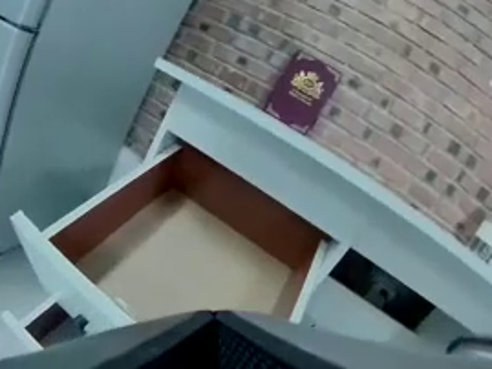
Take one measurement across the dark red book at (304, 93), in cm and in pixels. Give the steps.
Physical size ~ 15.7 cm
Opposite edges: (278, 78), (324, 104)
Size in pixels = sqrt((324 - 278)**2 + (104 - 78)**2) = 53 px
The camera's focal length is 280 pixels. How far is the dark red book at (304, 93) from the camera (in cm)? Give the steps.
Depth = focal length * physical size / size in pixels = 280 * 15.7 / 53 = 82.9 cm
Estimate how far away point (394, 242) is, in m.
0.324
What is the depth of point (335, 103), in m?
0.787
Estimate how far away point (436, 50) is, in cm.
65.5
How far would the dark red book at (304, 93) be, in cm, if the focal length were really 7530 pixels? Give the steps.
Depth = focal length * physical size / size in pixels = 7530 * 15.7 / 53 = 2230.6 cm
